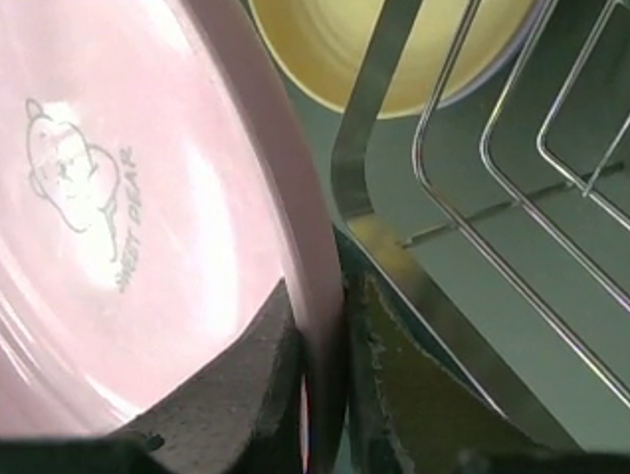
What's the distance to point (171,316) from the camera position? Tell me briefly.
I'd say 7.6 inches.
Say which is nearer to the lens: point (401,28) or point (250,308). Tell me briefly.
Point (250,308), it seems.
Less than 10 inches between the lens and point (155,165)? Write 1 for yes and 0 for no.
1
